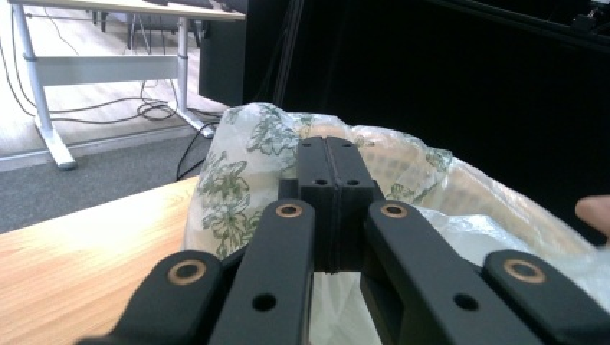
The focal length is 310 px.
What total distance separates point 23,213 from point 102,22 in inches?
124.62

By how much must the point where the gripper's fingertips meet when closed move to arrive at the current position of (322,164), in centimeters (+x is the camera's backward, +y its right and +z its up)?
(-0.3, 0.2, -0.2)

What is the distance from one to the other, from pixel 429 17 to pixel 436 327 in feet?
4.314

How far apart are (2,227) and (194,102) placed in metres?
1.466

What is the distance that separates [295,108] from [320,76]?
255mm

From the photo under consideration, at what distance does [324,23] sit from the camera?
4.927ft

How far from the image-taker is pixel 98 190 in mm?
1395

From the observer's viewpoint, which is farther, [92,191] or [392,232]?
[92,191]

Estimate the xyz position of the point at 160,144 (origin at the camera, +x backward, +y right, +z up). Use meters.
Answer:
(-1.813, -0.843, 0.165)

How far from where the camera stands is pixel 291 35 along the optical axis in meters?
1.556

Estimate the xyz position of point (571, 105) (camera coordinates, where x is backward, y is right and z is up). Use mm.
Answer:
(-924, 796, 201)

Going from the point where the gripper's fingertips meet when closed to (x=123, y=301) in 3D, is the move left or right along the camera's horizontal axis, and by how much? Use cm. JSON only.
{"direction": "left", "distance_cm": 22.6}

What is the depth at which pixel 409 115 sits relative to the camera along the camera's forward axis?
1.303 m

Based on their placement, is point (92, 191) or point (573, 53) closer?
point (573, 53)

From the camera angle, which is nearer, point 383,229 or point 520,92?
point 383,229

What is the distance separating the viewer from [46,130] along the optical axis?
1.578 m

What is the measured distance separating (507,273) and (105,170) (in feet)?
5.845

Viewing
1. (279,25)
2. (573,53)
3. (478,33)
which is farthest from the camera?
(279,25)

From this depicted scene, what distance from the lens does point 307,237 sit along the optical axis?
70mm

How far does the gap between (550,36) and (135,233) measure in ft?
3.797

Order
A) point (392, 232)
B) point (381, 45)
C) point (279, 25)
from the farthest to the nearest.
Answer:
point (279, 25), point (381, 45), point (392, 232)

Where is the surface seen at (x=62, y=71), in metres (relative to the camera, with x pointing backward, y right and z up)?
(-1.544, -1.210, 0.508)

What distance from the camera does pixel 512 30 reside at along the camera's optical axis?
964 millimetres

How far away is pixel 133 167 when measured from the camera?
158.3 centimetres

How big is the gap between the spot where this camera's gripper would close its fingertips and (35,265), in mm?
459

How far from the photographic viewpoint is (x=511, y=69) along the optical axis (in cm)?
99.9

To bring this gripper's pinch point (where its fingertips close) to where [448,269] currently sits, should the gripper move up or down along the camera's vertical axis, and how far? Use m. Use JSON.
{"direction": "down", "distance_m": 0.024}
